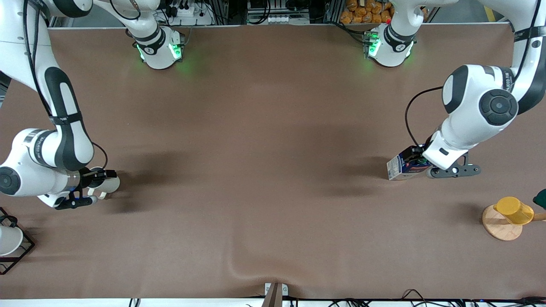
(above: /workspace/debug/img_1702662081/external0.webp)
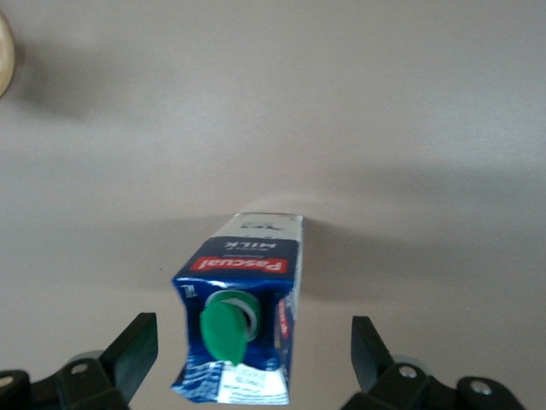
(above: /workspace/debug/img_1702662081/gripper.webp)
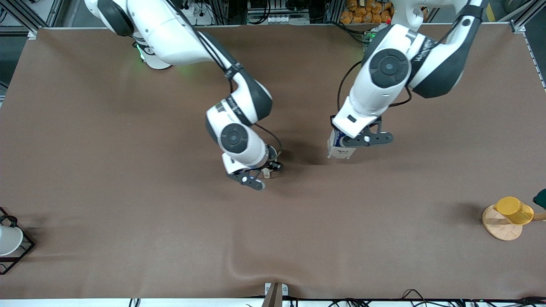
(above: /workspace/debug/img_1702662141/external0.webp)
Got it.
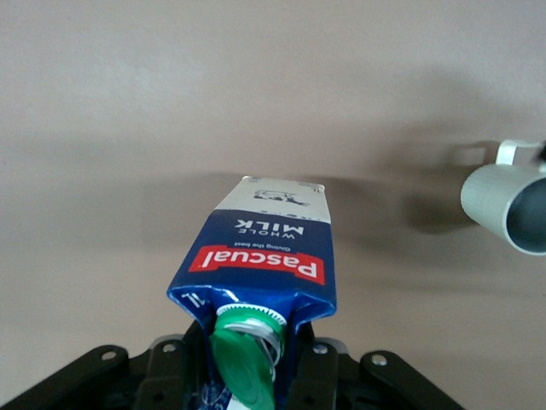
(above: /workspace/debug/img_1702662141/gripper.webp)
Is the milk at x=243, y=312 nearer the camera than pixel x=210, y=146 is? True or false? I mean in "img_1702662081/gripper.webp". True.
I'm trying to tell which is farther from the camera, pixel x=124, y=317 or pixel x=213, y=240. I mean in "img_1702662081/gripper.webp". Pixel x=124, y=317.
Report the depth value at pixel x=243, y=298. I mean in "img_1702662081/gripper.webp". Roughly 18.0 cm.
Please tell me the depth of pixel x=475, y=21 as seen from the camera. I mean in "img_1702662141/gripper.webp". Roughly 35.9 cm.
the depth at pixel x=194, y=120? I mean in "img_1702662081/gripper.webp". Roughly 35.6 cm.
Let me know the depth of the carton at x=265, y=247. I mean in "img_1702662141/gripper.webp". Roughly 15.2 cm.
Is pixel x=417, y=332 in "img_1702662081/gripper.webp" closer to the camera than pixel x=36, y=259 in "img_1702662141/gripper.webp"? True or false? True.
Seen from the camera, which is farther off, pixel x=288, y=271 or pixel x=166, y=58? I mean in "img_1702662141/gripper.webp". Pixel x=166, y=58.
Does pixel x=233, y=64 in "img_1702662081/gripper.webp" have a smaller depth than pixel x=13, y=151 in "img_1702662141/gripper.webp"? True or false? True.
